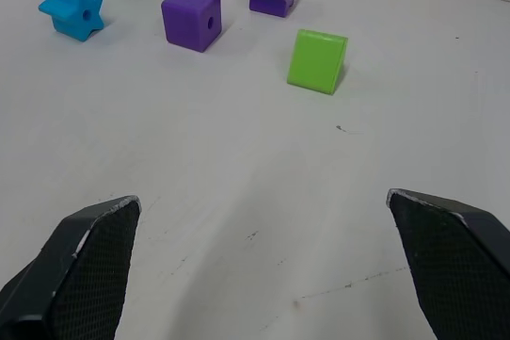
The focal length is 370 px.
From the camera's view, to catch the blue block at [73, 8] before it topples sideways into the lime green block at [318, 54], put the support on its left or right side?

Right.

As a shutter curtain closes across the frame starting from the right, which is hidden last, the blue block at [73, 8] or the purple block at [193, 8]?

The blue block.

Suppose the image were accidentally flipped horizontally. Would the lime green block at [318, 54] then show up to the left or right of the purple block at [193, 8]?

Left.

